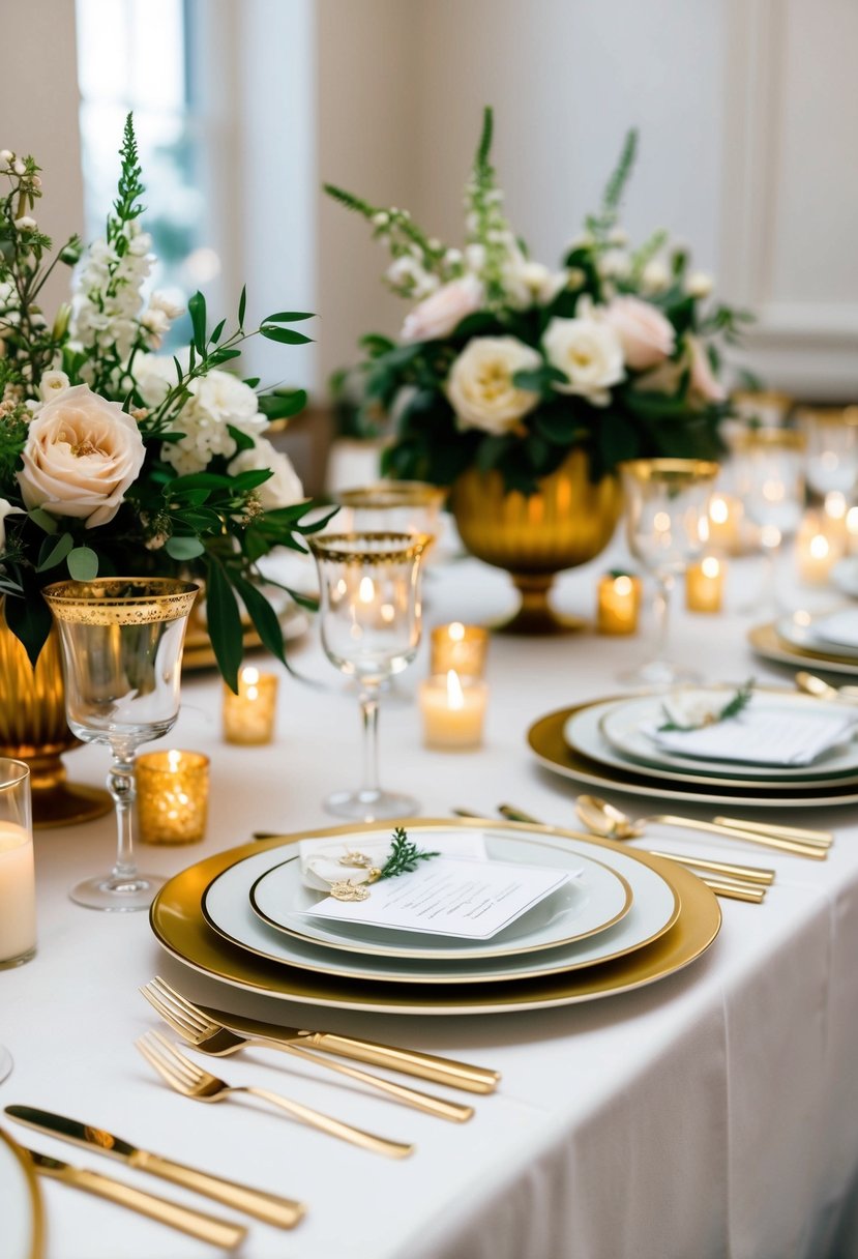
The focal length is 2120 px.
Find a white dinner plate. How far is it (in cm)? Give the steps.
Location: (421, 971)
Edge pixels: (214, 930), (675, 918)
Apparent size = √((675 − 214)² + (930 − 918)²) = 461 px
Real size ≈ 26.2 cm
Distance from the camera = focal length × real size / apparent size = 2120 × 26.2 / 461 = 120.5 cm
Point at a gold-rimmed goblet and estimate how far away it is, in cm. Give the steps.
Location: (122, 695)
Edge pixels: (117, 909), (122, 577)
Apparent size = √((122 − 117)² + (909 − 577)²) = 332 px
Real size ≈ 20.2 cm
Distance from the camera = focal length × real size / apparent size = 2120 × 20.2 / 332 = 129.0 cm
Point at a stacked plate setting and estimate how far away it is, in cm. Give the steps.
Location: (423, 969)
Edge pixels: (156, 930), (719, 919)
Apparent size = √((719 − 156)² + (930 − 919)²) = 563 px
Real size ≈ 31.9 cm
Distance from the camera = focal length × real size / apparent size = 2120 × 31.9 / 563 = 120.1 cm
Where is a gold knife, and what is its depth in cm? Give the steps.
Location: (368, 1051)
Edge pixels: (200, 1008), (497, 1084)
Apparent size = √((497 − 200)² + (1084 − 1008)²) = 307 px
Real size ≈ 16.0 cm
Distance from the camera = focal length × real size / apparent size = 2120 × 16.0 / 307 = 110.5 cm
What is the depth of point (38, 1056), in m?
1.116
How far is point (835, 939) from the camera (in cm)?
136.3
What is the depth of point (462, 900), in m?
1.223
